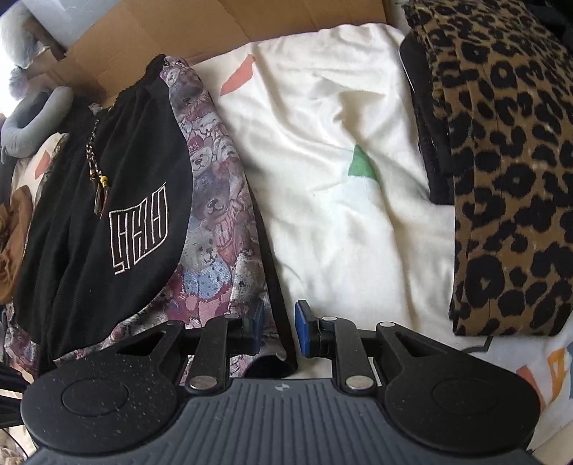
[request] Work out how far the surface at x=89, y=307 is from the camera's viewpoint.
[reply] 22.2 centimetres
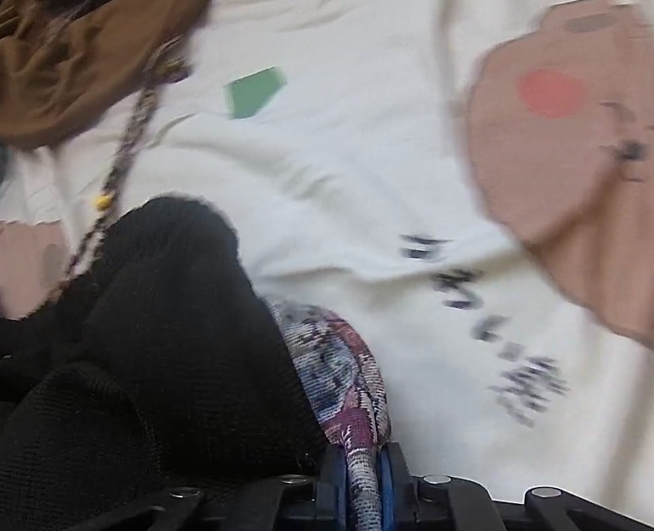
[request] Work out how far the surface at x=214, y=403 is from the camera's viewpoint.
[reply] 13.2 centimetres
